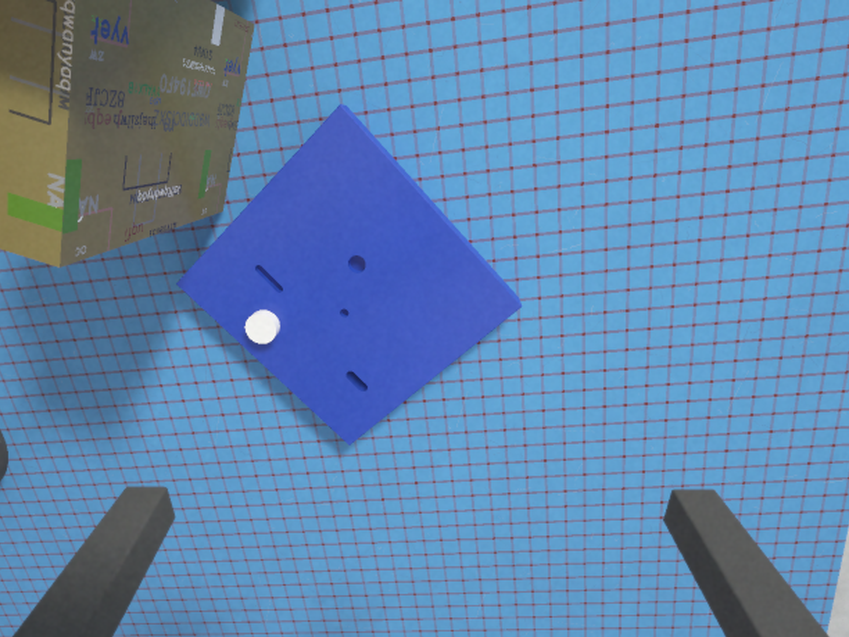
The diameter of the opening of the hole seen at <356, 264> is 1 cm.
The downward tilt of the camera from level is 71 degrees.
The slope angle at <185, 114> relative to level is 90 degrees.
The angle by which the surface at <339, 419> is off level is 0 degrees.
